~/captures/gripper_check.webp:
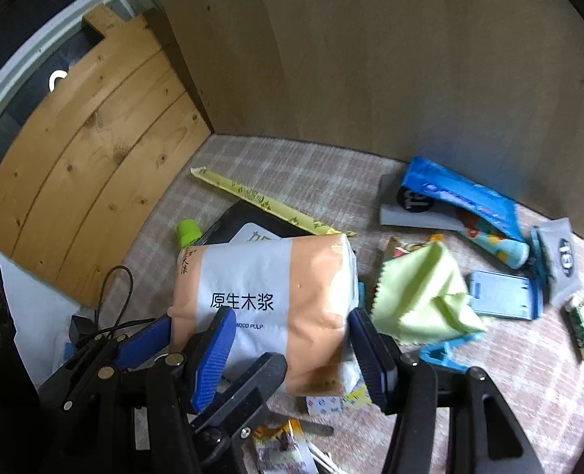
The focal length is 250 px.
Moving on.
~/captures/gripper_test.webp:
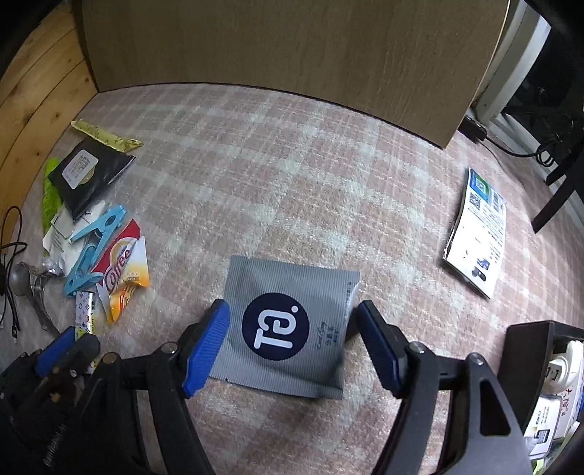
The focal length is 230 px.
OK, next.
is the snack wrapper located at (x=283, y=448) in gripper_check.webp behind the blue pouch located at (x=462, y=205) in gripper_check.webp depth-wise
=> no
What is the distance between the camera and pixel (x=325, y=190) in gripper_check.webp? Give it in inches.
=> 9.5
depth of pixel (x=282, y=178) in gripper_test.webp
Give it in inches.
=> 5.6
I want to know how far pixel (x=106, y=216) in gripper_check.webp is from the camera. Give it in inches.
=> 10.9
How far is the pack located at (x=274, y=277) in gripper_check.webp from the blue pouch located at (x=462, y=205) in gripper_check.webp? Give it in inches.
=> 6.3
